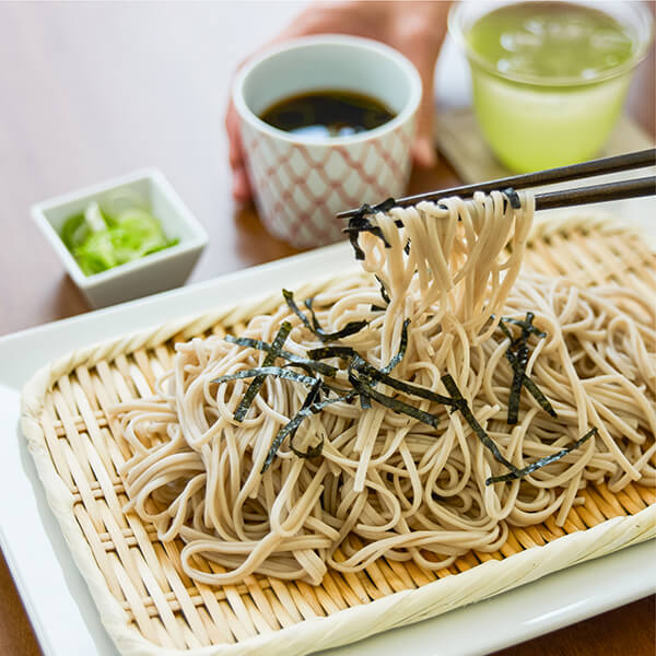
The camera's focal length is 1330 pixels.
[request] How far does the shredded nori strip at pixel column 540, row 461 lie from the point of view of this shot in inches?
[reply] 18.1 inches
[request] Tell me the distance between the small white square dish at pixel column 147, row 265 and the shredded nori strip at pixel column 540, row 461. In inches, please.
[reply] 7.0 inches
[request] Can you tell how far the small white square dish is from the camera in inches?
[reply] 20.9 inches
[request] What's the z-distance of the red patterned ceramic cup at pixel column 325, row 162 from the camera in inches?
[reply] 21.2 inches
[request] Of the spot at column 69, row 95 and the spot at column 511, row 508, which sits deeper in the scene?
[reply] the spot at column 69, row 95
